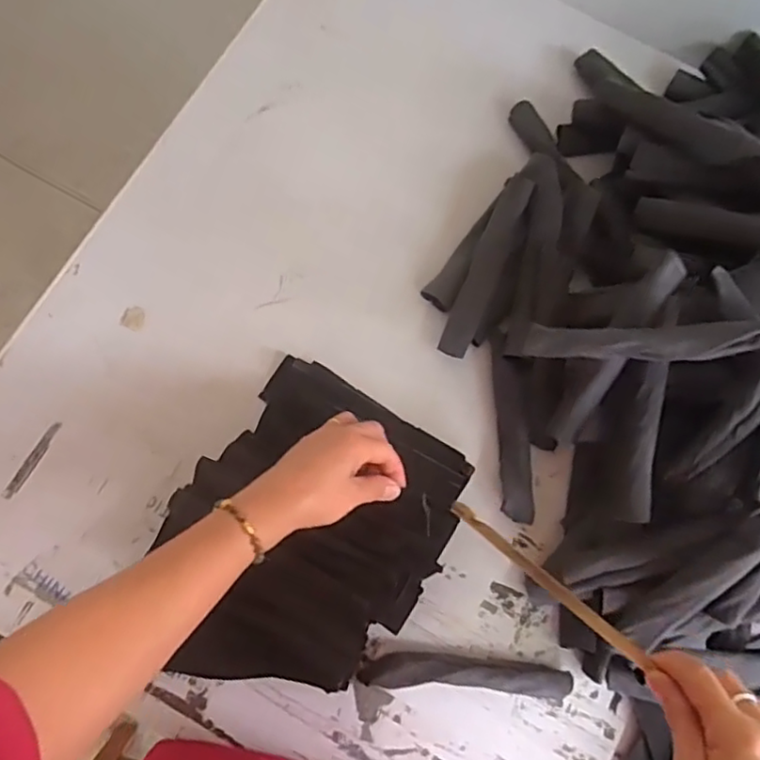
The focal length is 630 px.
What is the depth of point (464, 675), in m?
0.54
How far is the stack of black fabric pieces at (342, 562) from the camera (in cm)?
56.3
